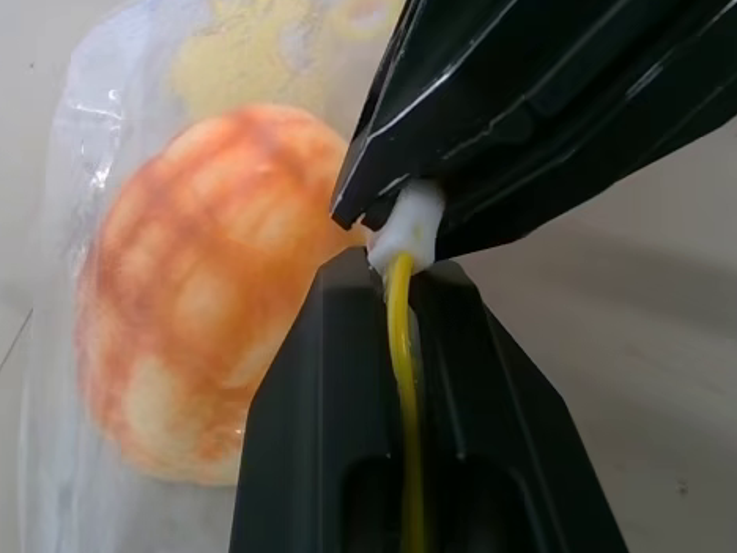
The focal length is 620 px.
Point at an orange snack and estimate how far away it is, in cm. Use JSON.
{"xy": [213, 276], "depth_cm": 12.1}
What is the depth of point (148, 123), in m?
0.20
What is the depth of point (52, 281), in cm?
19.5
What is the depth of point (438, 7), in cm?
6.7
